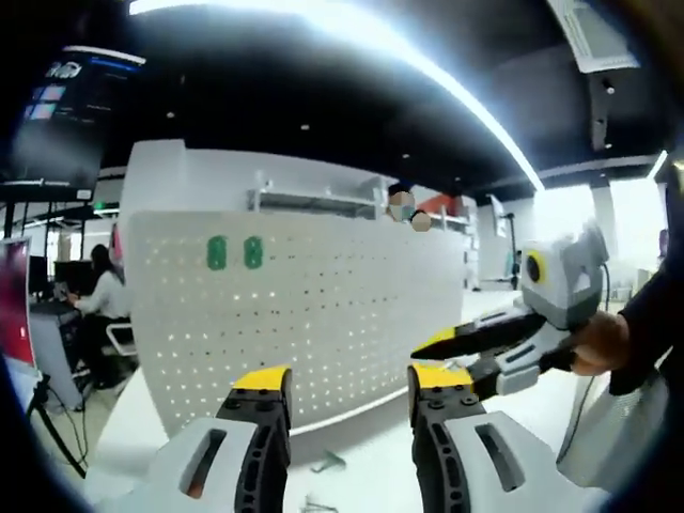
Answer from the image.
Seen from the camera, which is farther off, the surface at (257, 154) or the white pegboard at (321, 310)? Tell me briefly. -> I'd go with the surface at (257, 154).
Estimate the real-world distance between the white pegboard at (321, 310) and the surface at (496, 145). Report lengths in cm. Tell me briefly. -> Around 397 cm.
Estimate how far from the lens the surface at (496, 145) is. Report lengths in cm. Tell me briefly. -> Approximately 275 cm.
